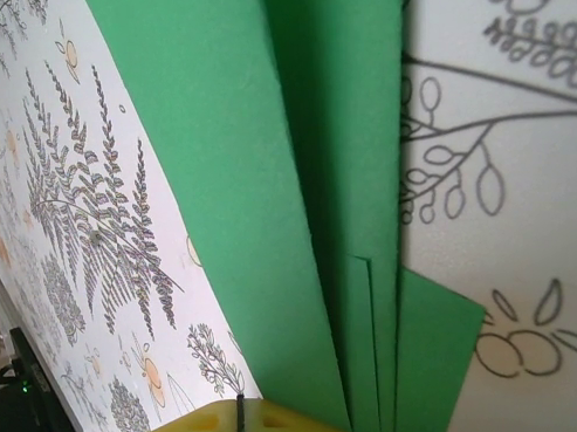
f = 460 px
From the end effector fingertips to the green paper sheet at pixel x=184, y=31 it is 73 mm.
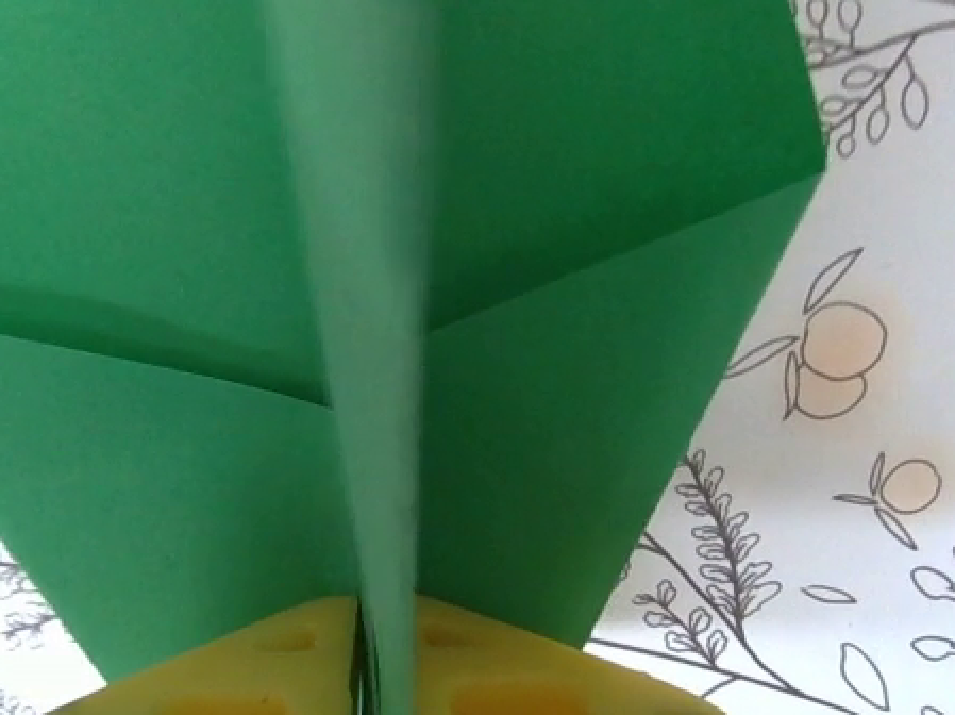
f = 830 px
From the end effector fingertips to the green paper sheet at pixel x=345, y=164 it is 52 mm.
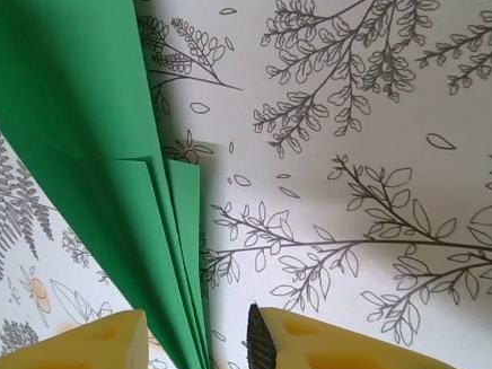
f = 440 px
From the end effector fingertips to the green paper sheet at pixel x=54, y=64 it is 104 mm.
